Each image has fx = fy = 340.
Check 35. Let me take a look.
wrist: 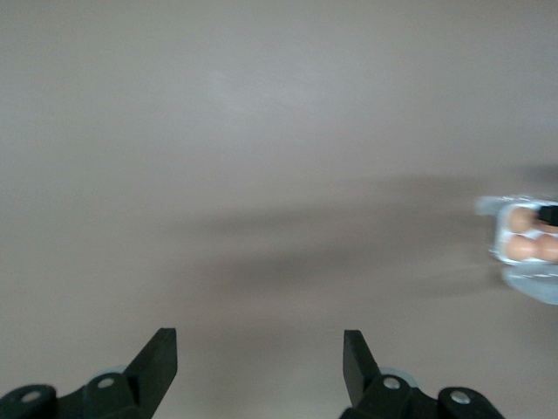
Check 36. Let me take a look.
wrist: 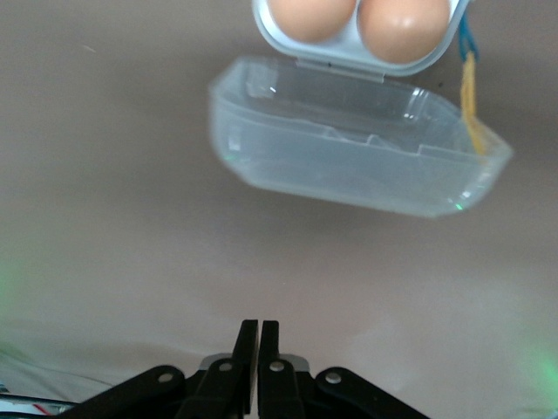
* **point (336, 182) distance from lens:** 0.224 m.
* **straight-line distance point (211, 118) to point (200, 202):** 0.080 m.
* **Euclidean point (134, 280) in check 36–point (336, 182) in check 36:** 0.252 m.
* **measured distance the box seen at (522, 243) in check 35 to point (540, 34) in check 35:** 0.316 m.
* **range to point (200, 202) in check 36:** 0.291 m.
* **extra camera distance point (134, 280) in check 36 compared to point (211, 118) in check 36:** 0.115 m.
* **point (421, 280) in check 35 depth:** 0.576 m.
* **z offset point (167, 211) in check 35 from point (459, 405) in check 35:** 0.444 m.
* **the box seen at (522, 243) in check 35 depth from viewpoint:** 0.520 m.
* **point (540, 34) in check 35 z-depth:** 0.503 m.
